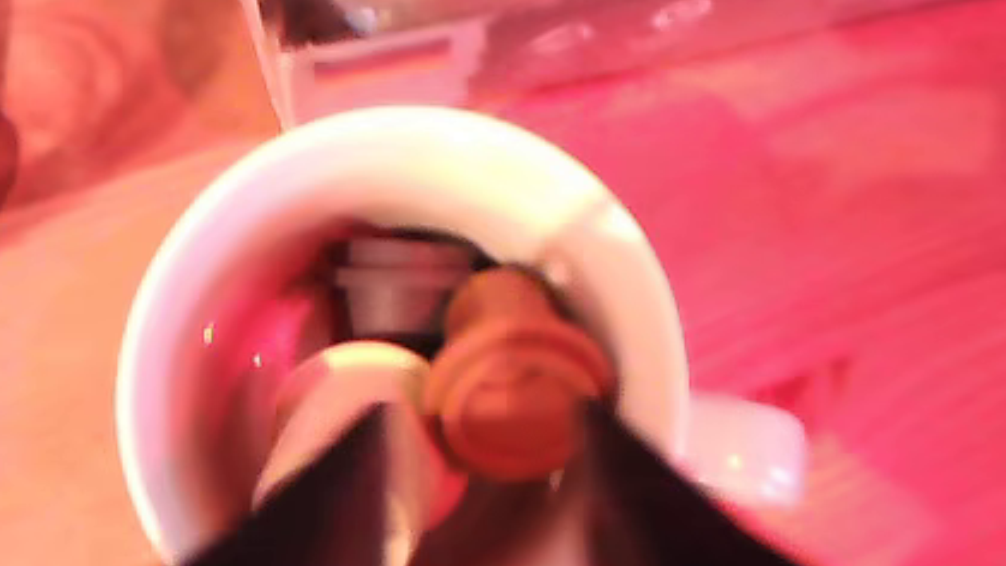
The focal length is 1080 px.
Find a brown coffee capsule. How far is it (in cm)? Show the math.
Location: (507, 382)
Endpoints: (447, 443), (567, 322)
Span in the image = sqrt((567 - 447)^2 + (443 - 322)^2) = 170 px
True span: about 2.7 cm
Distance from the camera = focal length * true span / span in the image = 1080 * 2.7 / 170 = 17.2 cm
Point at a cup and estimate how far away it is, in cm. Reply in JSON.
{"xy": [399, 166], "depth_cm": 17.3}
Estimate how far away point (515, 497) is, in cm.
17.8
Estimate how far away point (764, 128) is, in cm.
25.6
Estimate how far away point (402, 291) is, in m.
0.196
